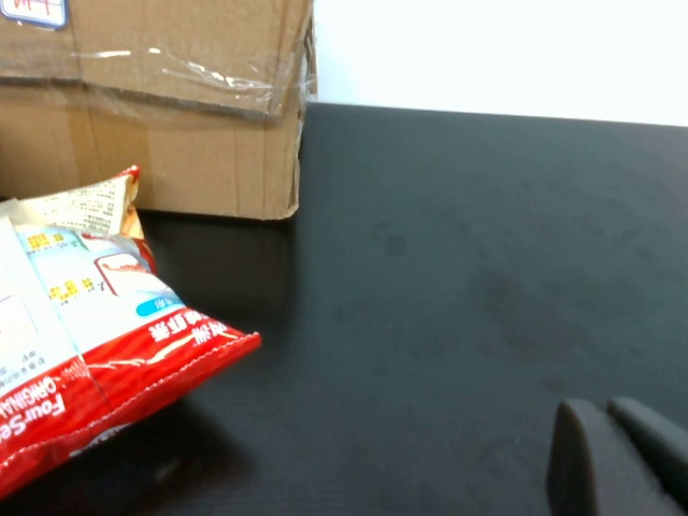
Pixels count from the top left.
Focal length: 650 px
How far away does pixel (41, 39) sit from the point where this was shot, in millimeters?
I'd estimate 363 millimeters.

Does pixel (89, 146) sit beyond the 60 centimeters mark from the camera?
no

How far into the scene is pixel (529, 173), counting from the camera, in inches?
It's about 21.7 inches away.

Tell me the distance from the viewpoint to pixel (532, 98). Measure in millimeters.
646 millimeters from the camera.

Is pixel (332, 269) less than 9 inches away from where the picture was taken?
no

